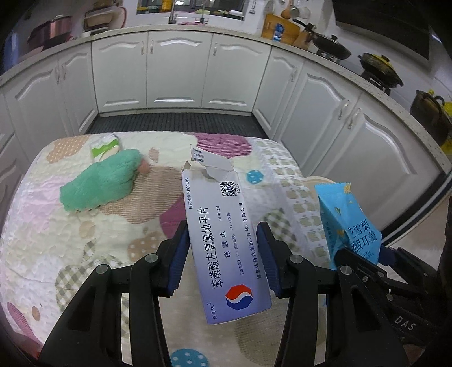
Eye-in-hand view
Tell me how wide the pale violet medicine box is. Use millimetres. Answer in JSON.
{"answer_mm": 44}

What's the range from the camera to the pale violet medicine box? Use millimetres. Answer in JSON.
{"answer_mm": 110}

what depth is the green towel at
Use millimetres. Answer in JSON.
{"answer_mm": 175}

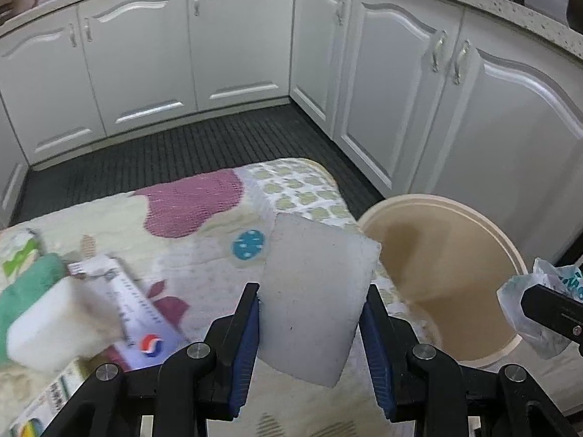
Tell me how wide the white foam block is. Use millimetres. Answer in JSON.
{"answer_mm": 39}

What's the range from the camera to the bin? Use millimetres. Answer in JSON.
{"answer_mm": 394}

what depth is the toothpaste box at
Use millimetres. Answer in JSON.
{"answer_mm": 202}

